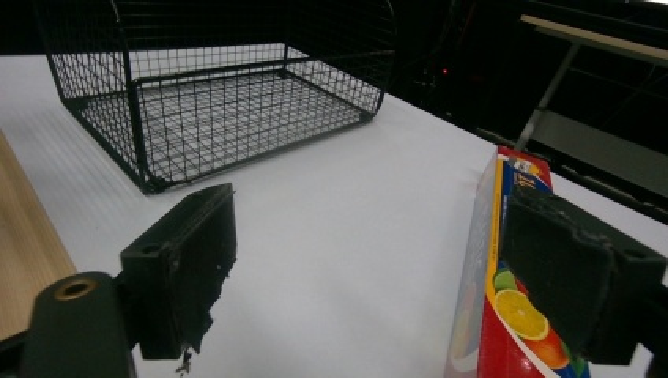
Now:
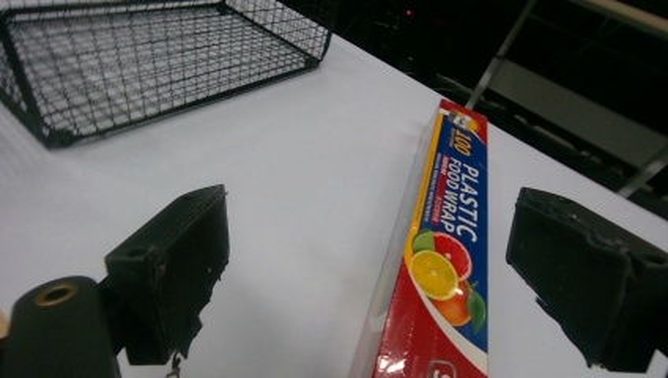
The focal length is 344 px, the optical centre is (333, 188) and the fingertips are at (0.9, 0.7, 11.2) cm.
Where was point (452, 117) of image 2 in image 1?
[512, 162]
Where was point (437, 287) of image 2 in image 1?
[526, 327]
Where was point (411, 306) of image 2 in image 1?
[503, 344]
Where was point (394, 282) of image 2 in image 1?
[481, 320]
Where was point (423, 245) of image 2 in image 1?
[504, 284]
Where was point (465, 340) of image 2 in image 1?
out of view
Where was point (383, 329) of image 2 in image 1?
[477, 368]
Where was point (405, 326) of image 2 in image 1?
[500, 366]
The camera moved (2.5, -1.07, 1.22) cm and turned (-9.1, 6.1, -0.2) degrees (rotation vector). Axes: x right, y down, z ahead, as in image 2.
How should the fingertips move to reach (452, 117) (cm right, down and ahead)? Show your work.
Match in image 1: (512, 162)
Lens distortion: small
With the camera's turn undone = (512, 162) rotated by (9.1, -6.1, 0.2) degrees = (472, 109)
Shift in x = 472 - 452 = 20 px
Pixels from centre = 472 - 333 = 139 px
Depth = (focal length · move right - pixels from centre · move ahead) / shift = (344 · 2.5 - 139 · 1.22) / 20 = (860 - 169.58) / 20 = 690.42 / 20 = 34.5 cm
Right of the camera ≈ 12.1 cm
Down from the camera ≈ -7.2 cm
From the fingertips = (right, down, depth) - fingertips = (12.1, -7.2, 34.5) - (0.9, 0.7, 11.2) = (11.2, -7.9, 23.3) cm
Between the fingers? no
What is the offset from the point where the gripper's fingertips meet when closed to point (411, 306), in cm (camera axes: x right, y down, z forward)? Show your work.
Match in image 1: (503, 344)
Lens distortion: small
With the camera's turn undone = (503, 344) rotated by (9.1, -6.1, 0.2) degrees = (451, 277)
Shift in x = 451 - 411 = 40 px
Pixels from centre = 451 - 333 = 118 px
Depth = (focal length · move right - pixels from centre · move ahead) / shift = (344 · 2.5 - 118 · 1.22) / 40 = (860 - 143.96) / 40 = 716.04 / 40 = 17.9 cm
Right of the camera = (x - centre x) · depth / focal length = (411 - 333) · 17.9 / 344 = 4.1 cm
Down from the camera = (y - centre y) · depth / focal length = (306 - 188) · 17.9 / 344 = 6.1 cm
From the fingertips = (right, down, depth) - fingertips = (4.1, 6.1, 17.9) - (0.9, 0.7, 11.2) = (3.2, 5.4, 6.7) cm
Between the fingers? no
